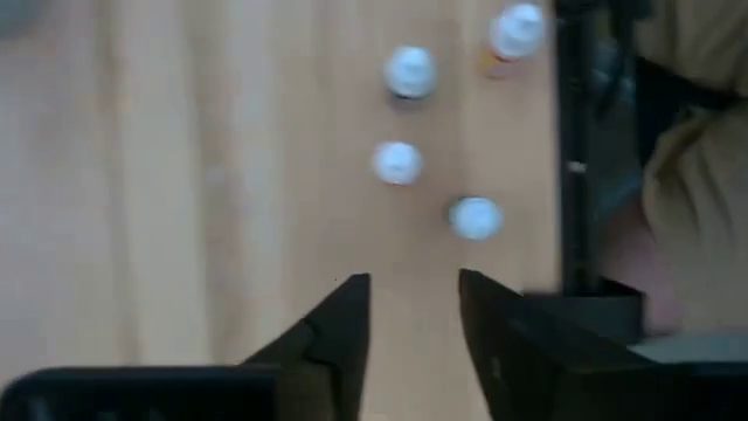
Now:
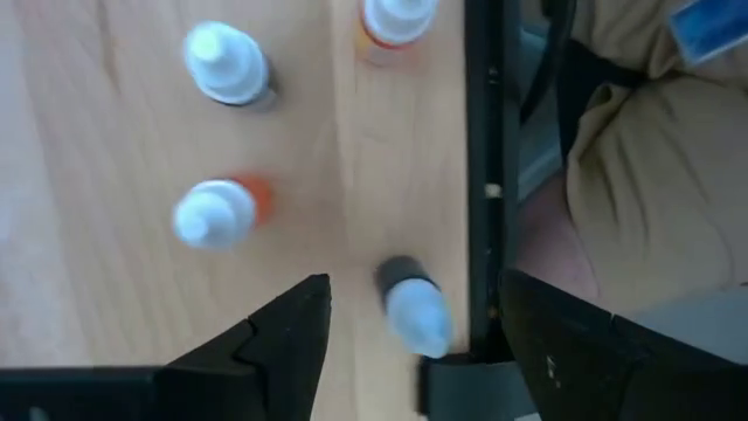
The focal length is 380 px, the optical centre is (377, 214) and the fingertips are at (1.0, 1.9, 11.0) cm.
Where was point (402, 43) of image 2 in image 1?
[514, 59]
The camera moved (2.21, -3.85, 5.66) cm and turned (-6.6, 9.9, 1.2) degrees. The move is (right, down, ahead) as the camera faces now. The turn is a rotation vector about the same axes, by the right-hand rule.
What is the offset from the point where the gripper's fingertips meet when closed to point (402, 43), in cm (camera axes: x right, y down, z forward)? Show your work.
In image 1: (514, 59)
Lens distortion: small
With the camera's turn undone = (514, 59) rotated by (6.6, -9.9, -1.2) degrees = (445, 12)
Parallax in x = 445 - 402 = 43 px
Pixels from centre = 445 - 377 = 68 px
Depth = (focal length * move right - pixels from centre * move ahead) / parallax = (380 * 2.21 - 68 * 5.66) / 43 = (839.8 - 384.88) / 43 = 454.92 / 43 = 10.6 cm
Right of the camera = (x - centre x) * depth / focal length = (402 - 377) * 10.6 / 380 = 0.7 cm
Down from the camera = (y - centre y) * depth / focal length = (43 - 214) * 10.6 / 380 = -4.8 cm
Offset = (right, down, depth) - fingertips = (0.7, -4.8, 10.6) - (1.0, 1.9, 11.0) = (-0.3, -6.7, -0.4) cm
Between the fingers? no
